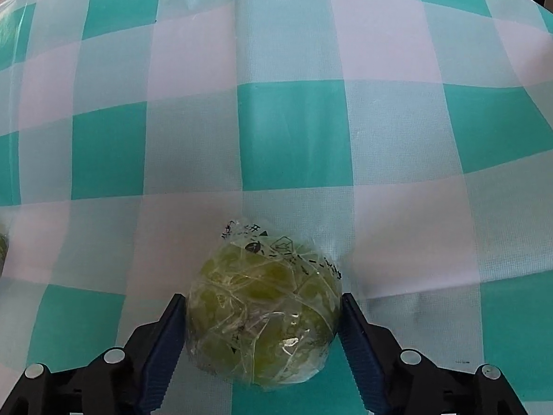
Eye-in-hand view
Wider than 4 inches? I mean the green fruit seen at (261, 302). Yes or no?
No.

